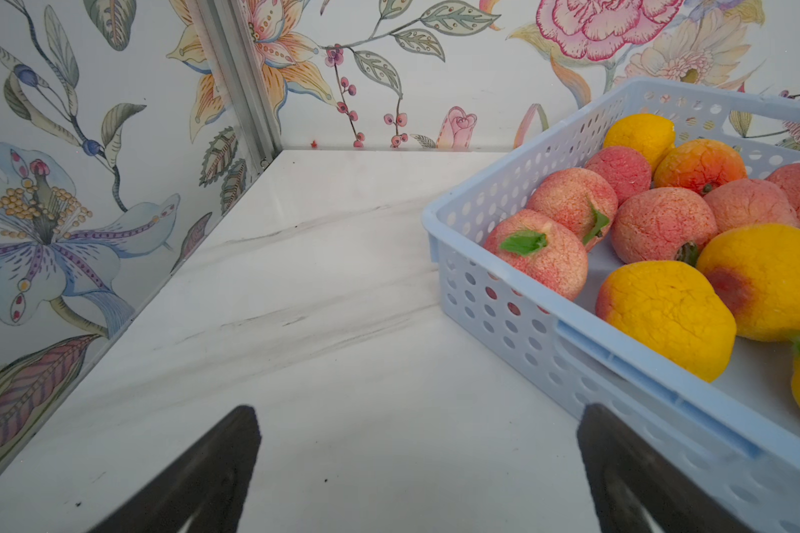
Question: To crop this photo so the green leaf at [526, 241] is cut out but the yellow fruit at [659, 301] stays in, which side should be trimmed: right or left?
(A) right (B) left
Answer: B

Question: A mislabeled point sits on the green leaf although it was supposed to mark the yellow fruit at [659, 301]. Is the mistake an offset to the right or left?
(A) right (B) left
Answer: B

